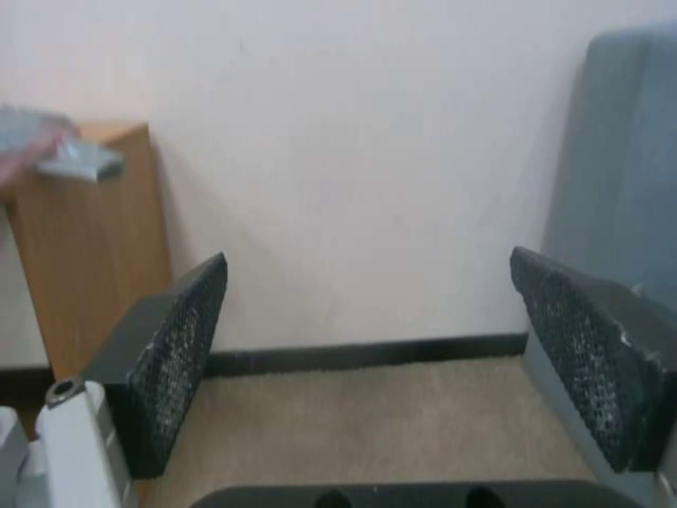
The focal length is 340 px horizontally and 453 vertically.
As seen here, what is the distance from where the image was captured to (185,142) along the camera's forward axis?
656 mm

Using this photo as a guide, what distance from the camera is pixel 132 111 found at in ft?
2.070

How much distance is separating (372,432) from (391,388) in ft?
0.367

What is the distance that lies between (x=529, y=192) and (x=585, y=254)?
154mm

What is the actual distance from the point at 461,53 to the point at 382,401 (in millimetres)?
569

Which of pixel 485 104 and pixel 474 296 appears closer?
pixel 485 104

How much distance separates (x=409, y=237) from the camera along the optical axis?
2.501 ft

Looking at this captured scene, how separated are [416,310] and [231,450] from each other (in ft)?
1.530

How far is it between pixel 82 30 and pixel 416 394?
0.841 metres

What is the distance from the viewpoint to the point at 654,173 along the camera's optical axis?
55.8 cm

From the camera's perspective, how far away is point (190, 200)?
69.1 cm

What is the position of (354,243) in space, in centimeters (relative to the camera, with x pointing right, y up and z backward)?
(3.5, 1.9, -75.4)

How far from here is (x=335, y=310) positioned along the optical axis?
0.802m

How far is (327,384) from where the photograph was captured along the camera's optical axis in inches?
31.58

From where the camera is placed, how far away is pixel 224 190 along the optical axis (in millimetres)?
693

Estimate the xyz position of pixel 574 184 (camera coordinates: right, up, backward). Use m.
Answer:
(0.488, 0.111, -0.699)

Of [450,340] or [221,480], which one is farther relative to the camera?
[450,340]

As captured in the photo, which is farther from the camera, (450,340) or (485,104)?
(450,340)

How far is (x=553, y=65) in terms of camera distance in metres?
0.676

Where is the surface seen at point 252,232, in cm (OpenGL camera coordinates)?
(-18.1, 3.7, -72.5)

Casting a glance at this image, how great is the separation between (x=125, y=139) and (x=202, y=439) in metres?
0.449
